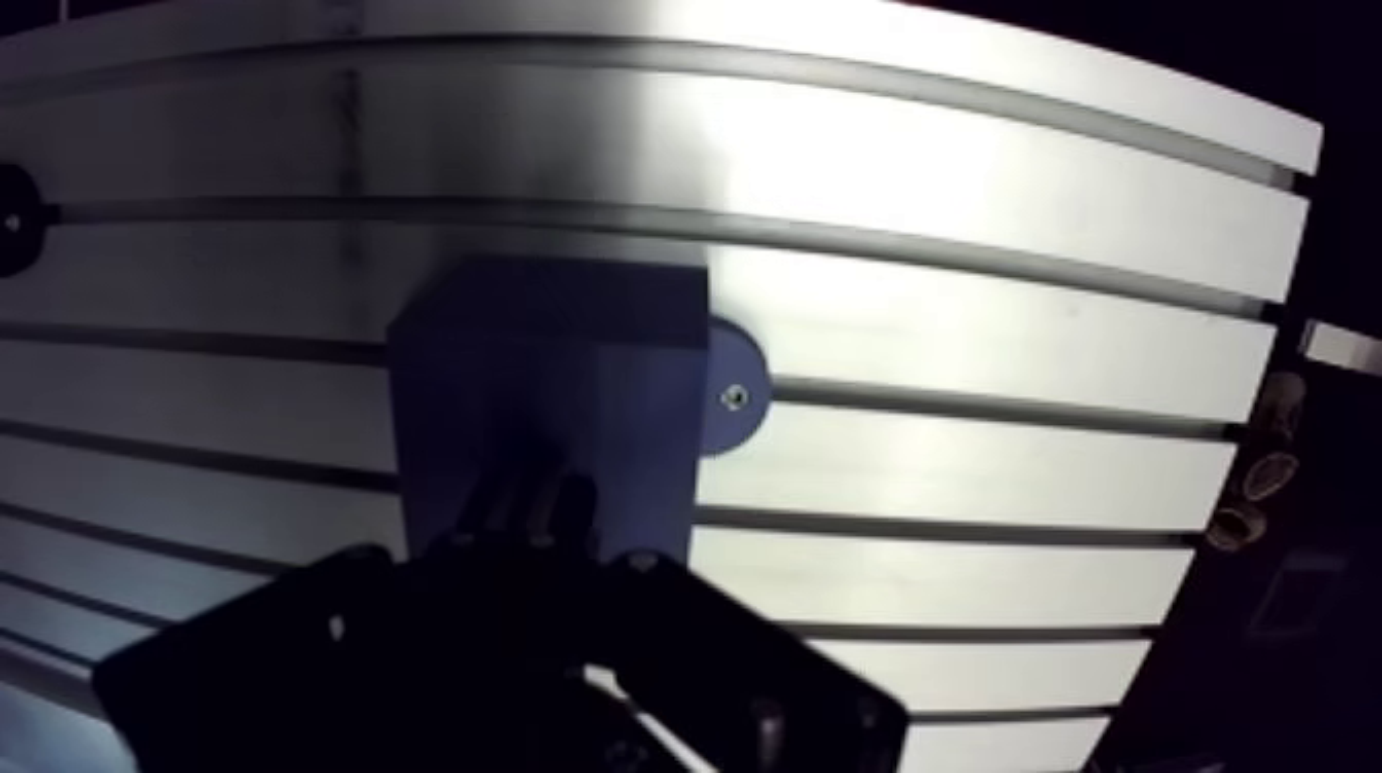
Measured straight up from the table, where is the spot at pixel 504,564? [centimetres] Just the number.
12.6
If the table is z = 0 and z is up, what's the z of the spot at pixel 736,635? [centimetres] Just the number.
14.3
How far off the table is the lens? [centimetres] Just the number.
23.0
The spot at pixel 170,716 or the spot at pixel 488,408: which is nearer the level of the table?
spot at pixel 488,408
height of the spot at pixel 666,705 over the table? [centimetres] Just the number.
13.9
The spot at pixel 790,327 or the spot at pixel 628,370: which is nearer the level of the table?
spot at pixel 790,327
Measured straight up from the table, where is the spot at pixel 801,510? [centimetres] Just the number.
0.0
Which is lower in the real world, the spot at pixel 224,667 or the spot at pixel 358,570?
spot at pixel 358,570
